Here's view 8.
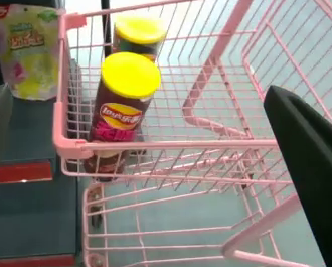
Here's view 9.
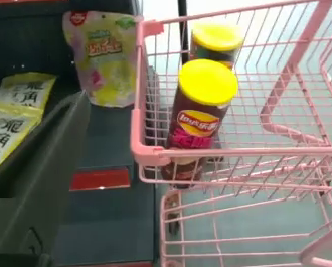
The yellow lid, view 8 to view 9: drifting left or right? Right.
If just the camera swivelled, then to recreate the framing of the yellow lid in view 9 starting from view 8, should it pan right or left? Left.
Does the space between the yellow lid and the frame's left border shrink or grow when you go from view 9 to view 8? Shrink.
